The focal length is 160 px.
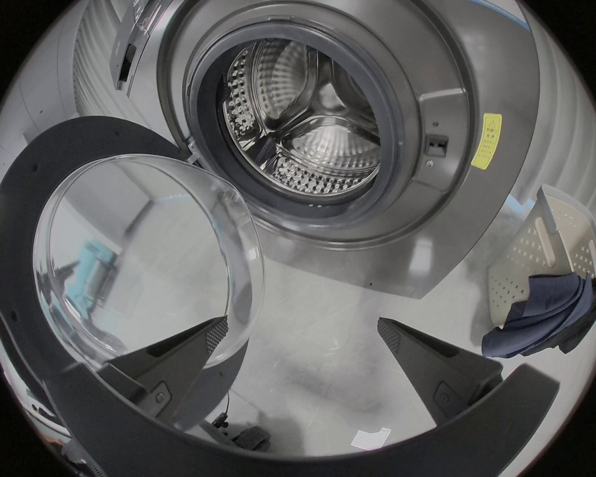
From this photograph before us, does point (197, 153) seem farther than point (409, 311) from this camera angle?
No

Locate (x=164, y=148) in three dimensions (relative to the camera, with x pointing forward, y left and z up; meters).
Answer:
(0.236, 0.264, 0.177)

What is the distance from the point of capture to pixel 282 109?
416 mm

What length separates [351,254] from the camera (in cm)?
34.4

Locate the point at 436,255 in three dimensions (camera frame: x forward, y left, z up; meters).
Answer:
(0.219, -0.230, -0.028)

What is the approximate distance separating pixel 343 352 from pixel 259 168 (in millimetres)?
556

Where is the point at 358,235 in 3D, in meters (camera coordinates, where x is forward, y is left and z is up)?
(0.281, -0.107, 0.005)

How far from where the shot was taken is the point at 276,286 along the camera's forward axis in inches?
24.62

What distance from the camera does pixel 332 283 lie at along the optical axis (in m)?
0.552

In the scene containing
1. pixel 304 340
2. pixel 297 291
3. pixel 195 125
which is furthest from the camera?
pixel 297 291

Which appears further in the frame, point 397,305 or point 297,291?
point 297,291

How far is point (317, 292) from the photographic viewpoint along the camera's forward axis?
553 millimetres

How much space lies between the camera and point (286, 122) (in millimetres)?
445

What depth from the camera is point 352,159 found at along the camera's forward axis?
17.54 inches

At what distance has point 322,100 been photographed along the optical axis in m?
0.343

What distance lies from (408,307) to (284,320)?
409 millimetres

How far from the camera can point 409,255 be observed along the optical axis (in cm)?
25.3

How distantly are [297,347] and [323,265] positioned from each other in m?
0.282

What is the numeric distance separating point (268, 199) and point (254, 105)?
362 millimetres

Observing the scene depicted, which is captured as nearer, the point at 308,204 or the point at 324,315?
the point at 308,204

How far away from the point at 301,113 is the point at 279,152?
16.2cm

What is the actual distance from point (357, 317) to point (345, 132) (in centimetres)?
55.1

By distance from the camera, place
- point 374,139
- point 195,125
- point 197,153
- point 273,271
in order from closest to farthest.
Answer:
point 195,125 → point 197,153 → point 374,139 → point 273,271
